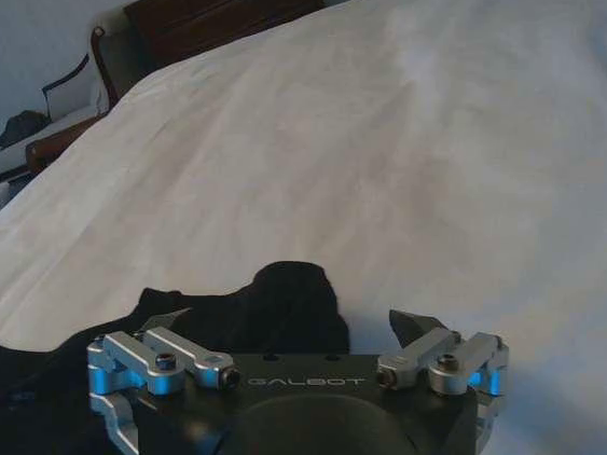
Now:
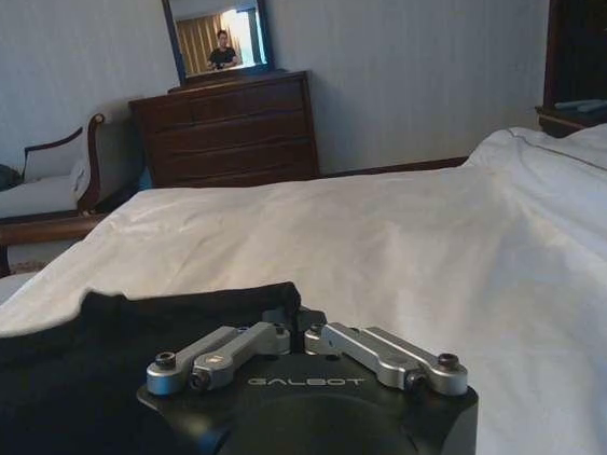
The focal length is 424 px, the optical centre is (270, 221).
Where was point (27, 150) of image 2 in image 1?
[45, 90]
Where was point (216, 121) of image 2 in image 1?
[215, 6]
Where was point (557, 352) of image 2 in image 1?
[565, 15]
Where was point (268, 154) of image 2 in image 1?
hidden
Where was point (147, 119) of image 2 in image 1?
[146, 23]
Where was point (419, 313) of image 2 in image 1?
[419, 44]
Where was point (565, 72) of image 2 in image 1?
out of view
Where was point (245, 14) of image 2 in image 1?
out of view
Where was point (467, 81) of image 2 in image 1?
out of view
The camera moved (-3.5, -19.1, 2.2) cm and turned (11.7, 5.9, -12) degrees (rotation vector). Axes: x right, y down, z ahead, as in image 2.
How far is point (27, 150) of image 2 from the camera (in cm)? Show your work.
Same point in image 1: (45, 90)
Lens distortion: small
Corrected for the turn = (45, 90) rotated by (-11.7, -5.9, 12) degrees = (24, 127)
Parallax in y = 127 - 150 = -23 px
Pixels from centre = 127 - 221 = -94 px
Depth = (focal length · move down - pixels from centre · move ahead) / parallax = (424 · (-19.1) - (-94) · 2.2) / (-23) = (-8098.4 - (-206.8)) / (-23) = -7891.6 / (-23) = 343.1 cm
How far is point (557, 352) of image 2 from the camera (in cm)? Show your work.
Same point in image 1: (565, 15)
Lens distortion: small
Corrected for the turn = (565, 15) rotated by (-11.7, -5.9, 12) degrees = (513, 174)
Parallax in y = 174 - 352 = -178 px
Pixels from centre = 174 - 221 = -47 px
Depth = (focal length · move down - pixels from centre · move ahead) / parallax = (424 · (-19.1) - (-47) · 2.2) / (-178) = (-8098.4 - (-103.4)) / (-178) = -7995 / (-178) = 44.9 cm
